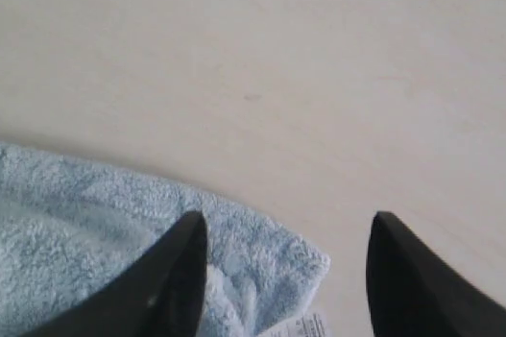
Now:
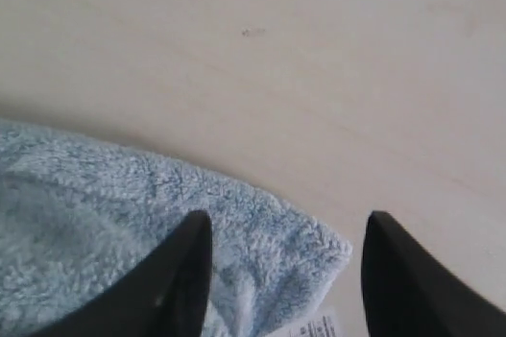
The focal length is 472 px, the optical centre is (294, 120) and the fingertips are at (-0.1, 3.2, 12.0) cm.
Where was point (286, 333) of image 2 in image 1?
[284, 325]
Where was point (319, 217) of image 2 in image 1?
[304, 235]
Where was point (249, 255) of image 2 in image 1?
[252, 264]
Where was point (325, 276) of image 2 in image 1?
[310, 283]
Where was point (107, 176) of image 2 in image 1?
[149, 198]
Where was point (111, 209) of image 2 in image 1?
[151, 226]
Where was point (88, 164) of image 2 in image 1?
[137, 190]
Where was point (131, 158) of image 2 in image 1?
[166, 186]
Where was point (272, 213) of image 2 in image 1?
[268, 229]
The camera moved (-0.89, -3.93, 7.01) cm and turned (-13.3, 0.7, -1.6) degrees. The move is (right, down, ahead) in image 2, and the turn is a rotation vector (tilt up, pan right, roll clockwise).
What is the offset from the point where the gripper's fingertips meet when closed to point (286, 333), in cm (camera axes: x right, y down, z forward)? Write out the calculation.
Match in image 1: (284, 325)
Lens distortion: small
Without the rotation = (284, 325) rotated by (13.3, -0.7, 1.6) degrees = (275, 204)
Disparity in y = 204 - 333 = -129 px
Pixels from centre = 204 - 120 = 84 px
Depth = (focal length * move down - pixels from centre * move ahead) / disparity = (472 * (-3.93) - 84 * 7.01) / (-129) = (-1854.96 - 588.84) / (-129) = -2443.8 / (-129) = 18.9 cm
Right of the camera = (x - centre x) * depth / focal length = (286 - 294) * 18.9 / 472 = -0.3 cm
Down from the camera = (y - centre y) * depth / focal length = (333 - 120) * 18.9 / 472 = 8.5 cm
From the fingertips = (right, down, depth) - fingertips = (-0.3, 8.5, 18.9) - (-0.1, 3.2, 12.0) = (-0.2, 5.3, 6.9) cm
Would closing now pinch that exact spot? no
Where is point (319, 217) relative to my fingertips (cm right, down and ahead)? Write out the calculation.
Match in image 1: (304, 235)
Lens distortion: small
Without the rotation = (304, 235) rotated by (13.3, -0.7, 1.6) degrees = (296, 123)
Disparity in y = 123 - 217 = -94 px
Pixels from centre = 123 - 120 = 3 px
Depth = (focal length * move down - pixels from centre * move ahead) / disparity = (472 * (-3.93) - 3 * 7.01) / (-94) = (-1854.96 - 21.03) / (-94) = -1875.99 / (-94) = 20.0 cm
Right of the camera = (x - centre x) * depth / focal length = (319 - 294) * 20.0 / 472 = 1.1 cm
Down from the camera = (y - centre y) * depth / focal length = (217 - 120) * 20.0 / 472 = 4.1 cm
From the fingertips = (right, down, depth) - fingertips = (1.1, 4.1, 20.0) - (-0.1, 3.2, 12.0) = (1.2, 0.9, 8.0) cm
Would closing now pinch that exact spot? no
